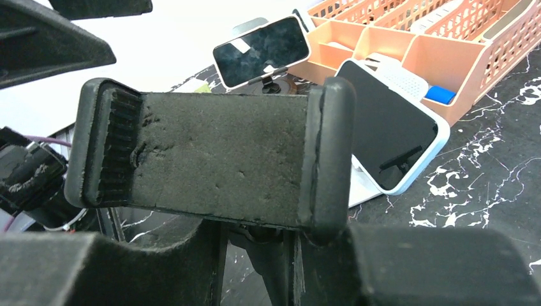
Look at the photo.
The distance between the camera and the orange desk organizer comes out to 333mm.
The breadth of the phone at 271,48 is about 74mm.
Judging from the image, the phone at 271,48 is about 151mm long.
The phone at 271,48 appears at a camera distance of 435mm.
